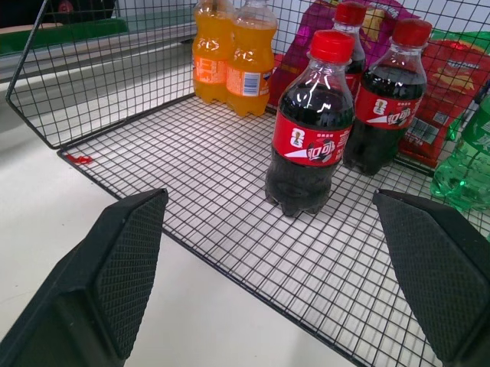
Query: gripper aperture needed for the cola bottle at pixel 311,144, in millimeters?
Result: 58 millimeters
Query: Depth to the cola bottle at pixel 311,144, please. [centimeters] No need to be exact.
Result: 23 centimeters
